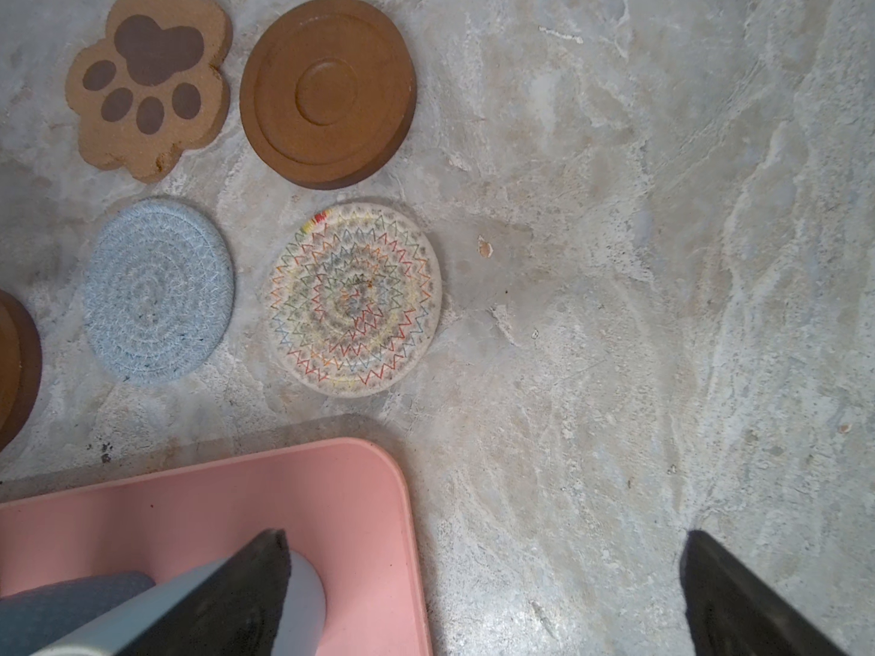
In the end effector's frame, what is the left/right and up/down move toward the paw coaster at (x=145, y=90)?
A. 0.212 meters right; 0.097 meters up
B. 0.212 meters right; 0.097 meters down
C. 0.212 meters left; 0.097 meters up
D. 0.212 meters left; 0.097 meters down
C.

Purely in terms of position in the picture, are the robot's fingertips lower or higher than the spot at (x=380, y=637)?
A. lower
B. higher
B.

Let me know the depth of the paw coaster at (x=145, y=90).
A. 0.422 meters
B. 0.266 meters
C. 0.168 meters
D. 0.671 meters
B.

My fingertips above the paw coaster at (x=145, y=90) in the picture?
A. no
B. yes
A.

